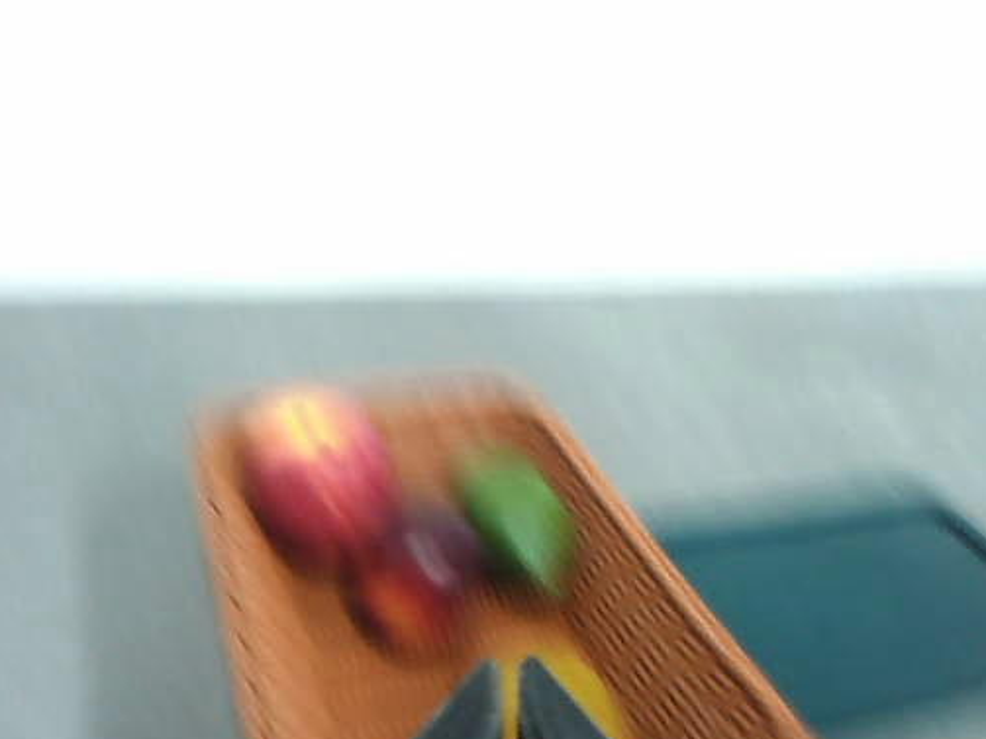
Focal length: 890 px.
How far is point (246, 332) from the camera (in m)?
0.69
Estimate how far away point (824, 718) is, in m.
0.42
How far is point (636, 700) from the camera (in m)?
0.40
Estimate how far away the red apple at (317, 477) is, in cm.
42.9
